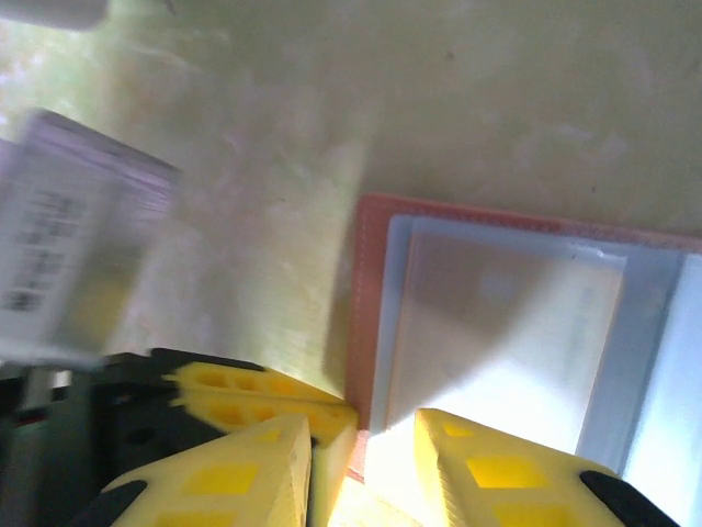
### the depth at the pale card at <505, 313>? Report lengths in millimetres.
Somewhere near 120 mm.

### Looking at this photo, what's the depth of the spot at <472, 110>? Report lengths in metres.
It's about 0.118 m away.

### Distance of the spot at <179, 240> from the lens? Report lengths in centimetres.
Close to 19.3 cm.

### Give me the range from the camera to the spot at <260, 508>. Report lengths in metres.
It's about 0.057 m away.

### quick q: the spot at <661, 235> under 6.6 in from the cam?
yes

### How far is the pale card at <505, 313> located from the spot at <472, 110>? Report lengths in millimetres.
That's roughly 57 mm.

